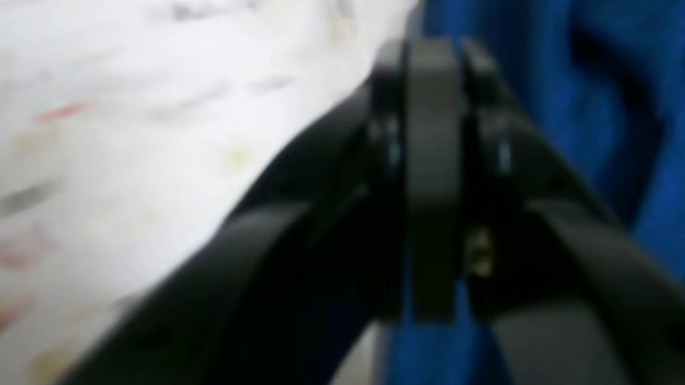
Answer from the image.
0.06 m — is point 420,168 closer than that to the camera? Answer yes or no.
No
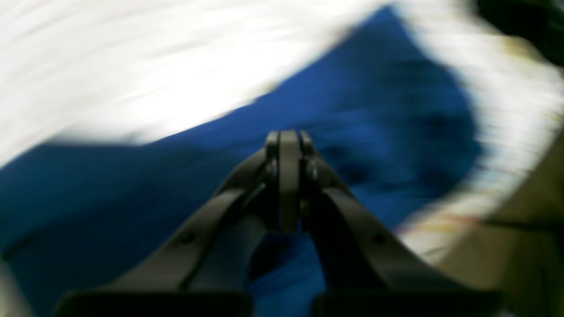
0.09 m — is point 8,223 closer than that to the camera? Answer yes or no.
No
